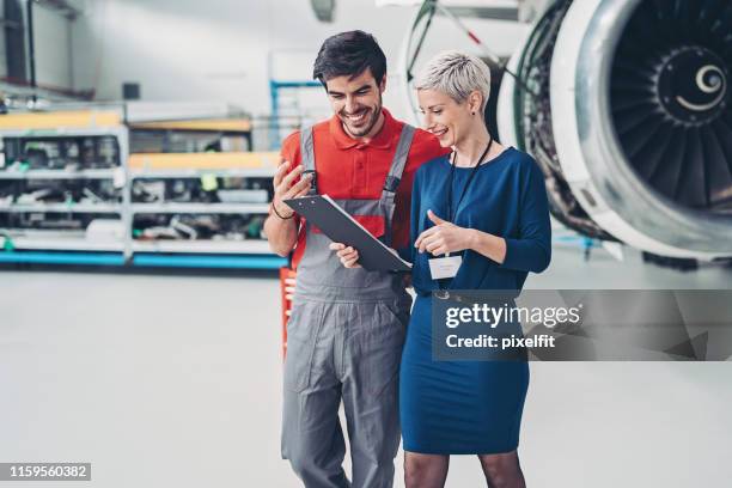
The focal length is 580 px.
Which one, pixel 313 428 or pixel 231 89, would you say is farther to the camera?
pixel 231 89

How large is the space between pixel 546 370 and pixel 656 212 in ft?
3.73

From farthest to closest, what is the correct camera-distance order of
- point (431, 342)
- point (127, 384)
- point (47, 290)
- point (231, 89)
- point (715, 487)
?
point (231, 89)
point (47, 290)
point (127, 384)
point (715, 487)
point (431, 342)

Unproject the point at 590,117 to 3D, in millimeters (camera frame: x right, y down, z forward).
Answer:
(842, -474, 2184)

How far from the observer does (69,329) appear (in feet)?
12.3

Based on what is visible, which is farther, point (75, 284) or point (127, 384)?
point (75, 284)

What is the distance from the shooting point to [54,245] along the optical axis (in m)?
5.85

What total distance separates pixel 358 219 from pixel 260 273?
4.73m

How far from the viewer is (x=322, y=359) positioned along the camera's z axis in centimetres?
134

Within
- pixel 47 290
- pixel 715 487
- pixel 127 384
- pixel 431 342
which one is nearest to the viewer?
pixel 431 342

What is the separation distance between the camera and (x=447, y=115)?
118cm

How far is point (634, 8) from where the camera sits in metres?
2.17

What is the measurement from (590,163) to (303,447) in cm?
150

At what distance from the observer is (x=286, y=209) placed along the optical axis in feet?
4.34

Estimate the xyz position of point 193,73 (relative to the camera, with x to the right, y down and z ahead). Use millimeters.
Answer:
(-3249, -3204, 10938)

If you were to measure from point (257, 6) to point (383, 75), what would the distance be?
34.4ft

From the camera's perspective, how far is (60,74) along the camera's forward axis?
11.2 m

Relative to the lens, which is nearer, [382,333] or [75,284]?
[382,333]

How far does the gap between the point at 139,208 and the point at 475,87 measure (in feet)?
17.0

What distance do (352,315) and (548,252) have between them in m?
0.45

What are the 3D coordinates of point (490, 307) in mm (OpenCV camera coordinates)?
(262, 134, 1219)

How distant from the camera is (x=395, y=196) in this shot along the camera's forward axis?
4.47 feet

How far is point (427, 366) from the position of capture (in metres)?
1.25
